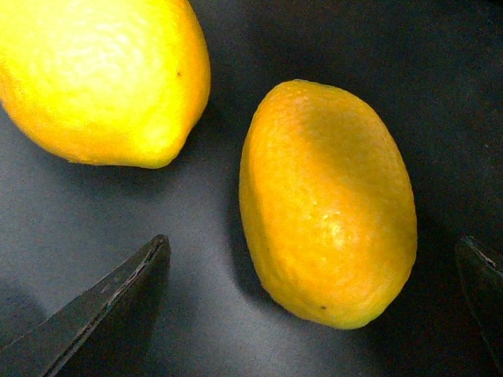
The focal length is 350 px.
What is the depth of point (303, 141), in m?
0.097
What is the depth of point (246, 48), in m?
0.156
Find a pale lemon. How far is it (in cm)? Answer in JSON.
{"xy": [98, 53], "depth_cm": 8.7}
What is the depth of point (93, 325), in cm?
6.6
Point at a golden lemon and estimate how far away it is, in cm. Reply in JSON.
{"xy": [330, 206], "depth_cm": 8.9}
